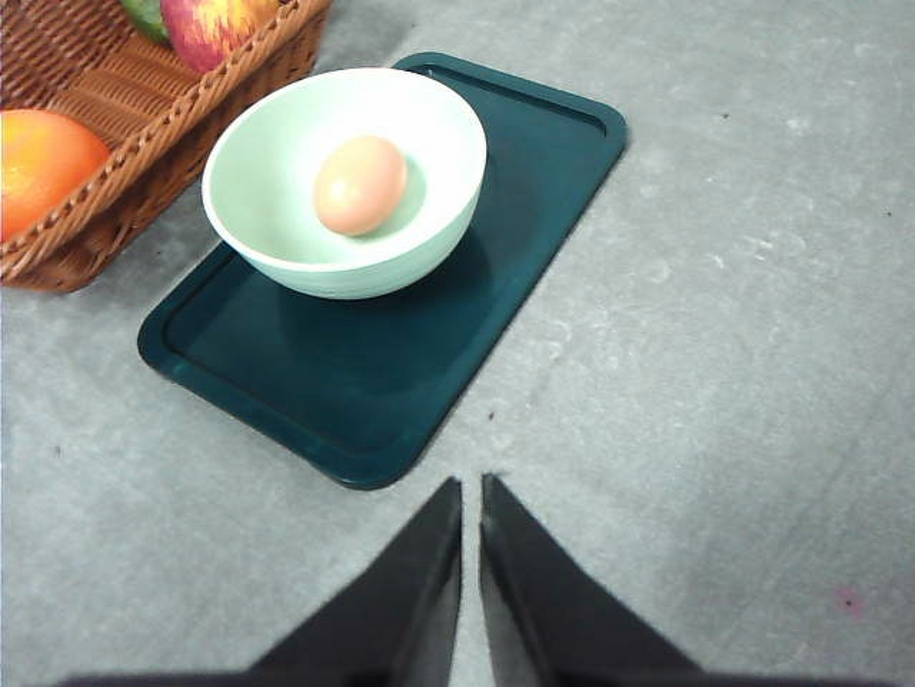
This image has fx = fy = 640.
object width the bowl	129 millimetres
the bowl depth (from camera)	333 millimetres
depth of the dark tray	310 millimetres
